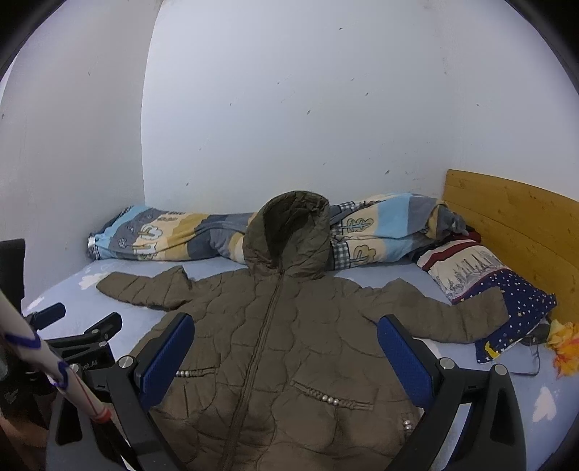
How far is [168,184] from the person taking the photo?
1.218 meters

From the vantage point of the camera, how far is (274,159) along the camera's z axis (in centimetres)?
112.3

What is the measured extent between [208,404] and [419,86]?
1.574m

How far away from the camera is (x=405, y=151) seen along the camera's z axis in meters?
1.024

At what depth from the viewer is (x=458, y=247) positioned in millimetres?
677

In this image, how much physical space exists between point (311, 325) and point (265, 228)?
0.296 m

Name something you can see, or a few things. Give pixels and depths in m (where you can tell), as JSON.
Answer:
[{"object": "wooden headboard", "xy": [514, 225]}, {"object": "olive quilted hooded jacket", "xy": [275, 348], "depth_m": 0.388}]

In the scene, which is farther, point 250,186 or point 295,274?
point 250,186

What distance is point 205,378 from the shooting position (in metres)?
0.311

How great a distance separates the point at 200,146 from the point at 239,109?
310mm

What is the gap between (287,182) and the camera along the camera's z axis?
3.825ft

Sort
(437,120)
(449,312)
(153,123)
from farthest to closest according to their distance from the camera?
(153,123)
(437,120)
(449,312)

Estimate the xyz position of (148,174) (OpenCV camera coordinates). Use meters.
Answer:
(-0.902, -0.493, 1.199)

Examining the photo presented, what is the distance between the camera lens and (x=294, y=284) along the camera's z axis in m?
0.587

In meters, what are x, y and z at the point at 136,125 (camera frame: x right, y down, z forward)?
(-0.960, -0.801, 1.022)

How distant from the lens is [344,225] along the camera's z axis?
842mm

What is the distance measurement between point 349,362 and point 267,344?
0.510 ft
